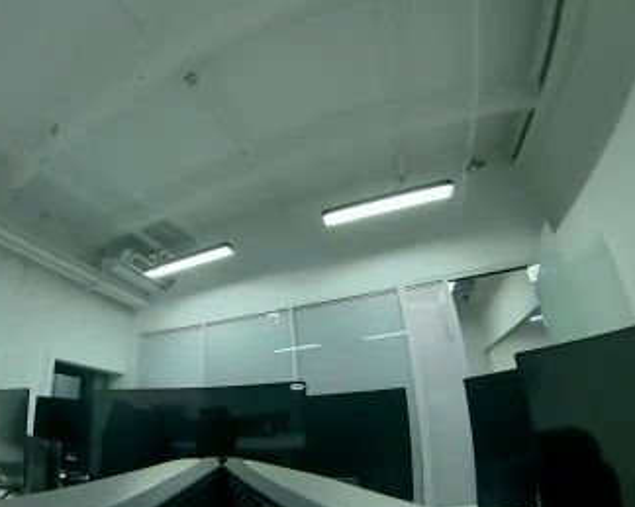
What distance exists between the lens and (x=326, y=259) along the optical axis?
3355mm

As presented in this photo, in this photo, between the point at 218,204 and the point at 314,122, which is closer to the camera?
the point at 314,122

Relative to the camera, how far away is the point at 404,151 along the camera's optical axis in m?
3.132

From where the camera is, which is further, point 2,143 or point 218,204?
point 218,204

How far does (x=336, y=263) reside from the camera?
3310 mm

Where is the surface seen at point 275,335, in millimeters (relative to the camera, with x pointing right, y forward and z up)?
(-429, 3075, -872)

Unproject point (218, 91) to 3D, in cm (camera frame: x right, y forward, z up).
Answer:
(-71.1, 222.7, 133.2)

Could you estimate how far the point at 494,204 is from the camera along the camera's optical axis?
3212 mm

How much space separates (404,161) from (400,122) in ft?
2.105

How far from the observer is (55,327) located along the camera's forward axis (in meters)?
2.435

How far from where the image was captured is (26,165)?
186.4 cm

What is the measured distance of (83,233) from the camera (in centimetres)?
299.5

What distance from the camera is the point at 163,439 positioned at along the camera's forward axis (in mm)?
476

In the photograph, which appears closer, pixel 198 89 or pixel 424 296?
pixel 198 89

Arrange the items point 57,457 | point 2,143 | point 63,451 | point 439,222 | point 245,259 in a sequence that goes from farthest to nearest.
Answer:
point 245,259 → point 439,222 → point 2,143 → point 63,451 → point 57,457

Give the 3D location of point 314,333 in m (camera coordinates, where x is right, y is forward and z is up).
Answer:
(-0.011, 2.998, -0.811)

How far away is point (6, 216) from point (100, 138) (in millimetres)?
1390

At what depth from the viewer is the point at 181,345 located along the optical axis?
3.285 metres

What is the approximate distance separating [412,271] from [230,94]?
90.93 inches

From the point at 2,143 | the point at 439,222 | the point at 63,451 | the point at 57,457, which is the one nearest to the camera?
the point at 57,457

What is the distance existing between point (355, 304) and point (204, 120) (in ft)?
7.315

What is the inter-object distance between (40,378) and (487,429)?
3717 millimetres

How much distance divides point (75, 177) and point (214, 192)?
146.8 centimetres
